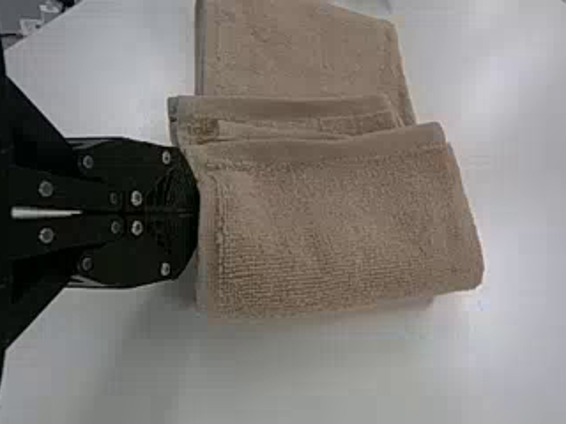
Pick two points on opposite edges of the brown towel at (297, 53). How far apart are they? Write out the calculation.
Real size ≈ 17.9 cm
Edges: (197, 39), (402, 69)
Size in pixels = √((402 − 197)² + (69 − 39)²) = 207 px
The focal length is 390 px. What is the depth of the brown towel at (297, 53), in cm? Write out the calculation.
Depth = focal length × real size / size in pixels = 390 × 17.9 / 207 = 33.7 cm
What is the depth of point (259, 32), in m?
0.304
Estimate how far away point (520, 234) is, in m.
0.333
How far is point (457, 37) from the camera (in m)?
0.474
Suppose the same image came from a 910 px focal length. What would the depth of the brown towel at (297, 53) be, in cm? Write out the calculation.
Depth = focal length × real size / size in pixels = 910 × 17.9 / 207 = 78.7 cm
